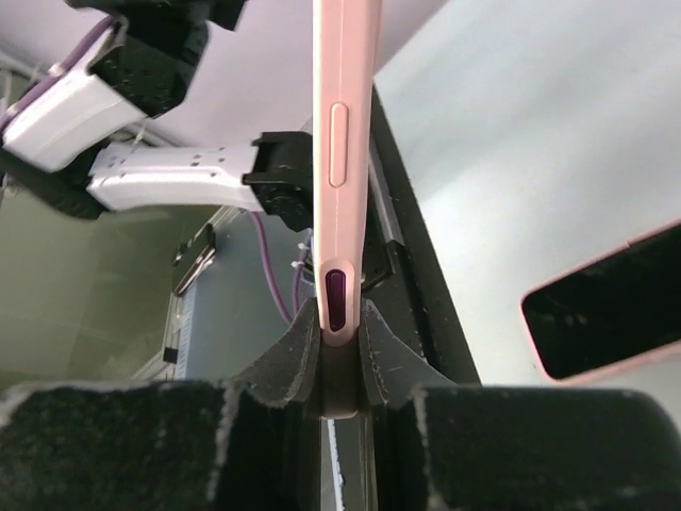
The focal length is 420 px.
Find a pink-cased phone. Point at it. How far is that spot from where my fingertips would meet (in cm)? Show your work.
Where the fingertips would meet: pixel (341, 305), depth ≈ 14.9 cm
Pink-cased phone: pixel (346, 23), depth ≈ 7.7 cm
Ahead = object depth − fingertip depth = 7.7 − 14.9 = -7.2 cm
Right of the fingertips ≈ 0.1 cm
Down from the fingertips ≈ -6.0 cm
Total distance = √(ahead² + right² + down²) = √((-7.2)² + 0.1² + (-6.0)²) = 9.4 cm
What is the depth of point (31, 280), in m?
0.790
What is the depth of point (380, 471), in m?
0.062
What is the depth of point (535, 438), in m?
0.031
